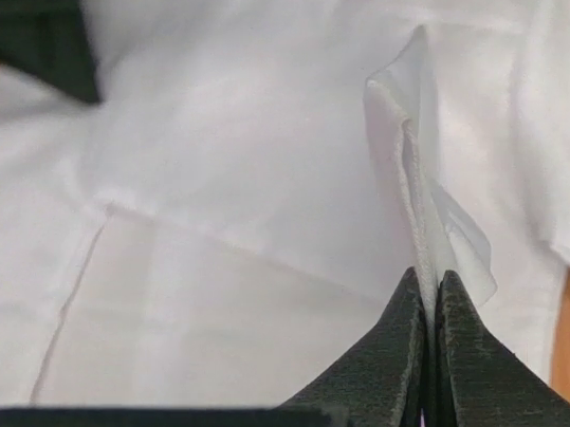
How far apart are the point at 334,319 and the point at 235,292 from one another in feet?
0.199

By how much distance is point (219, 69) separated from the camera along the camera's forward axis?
0.458m

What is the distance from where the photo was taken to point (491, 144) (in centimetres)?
40.9

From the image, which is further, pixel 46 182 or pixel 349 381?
pixel 46 182

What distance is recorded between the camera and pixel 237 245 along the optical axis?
1.388 ft

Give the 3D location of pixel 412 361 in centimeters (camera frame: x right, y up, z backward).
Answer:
(1.8, -2.1, -9.4)

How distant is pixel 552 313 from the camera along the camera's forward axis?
37.4 cm

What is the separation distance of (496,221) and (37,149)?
11.24 inches

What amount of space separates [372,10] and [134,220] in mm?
200

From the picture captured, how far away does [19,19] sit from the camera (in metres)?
0.384

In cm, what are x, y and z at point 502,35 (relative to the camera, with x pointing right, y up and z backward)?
(14.0, 11.6, -42.5)

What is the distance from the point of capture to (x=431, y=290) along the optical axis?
0.416 ft

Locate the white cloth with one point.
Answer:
(417,158)

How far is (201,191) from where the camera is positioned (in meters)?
0.437

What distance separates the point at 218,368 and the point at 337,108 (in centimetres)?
17.1

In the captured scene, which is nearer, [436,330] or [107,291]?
[436,330]

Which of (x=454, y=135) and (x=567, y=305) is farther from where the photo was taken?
(x=454, y=135)

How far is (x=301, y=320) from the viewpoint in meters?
0.404
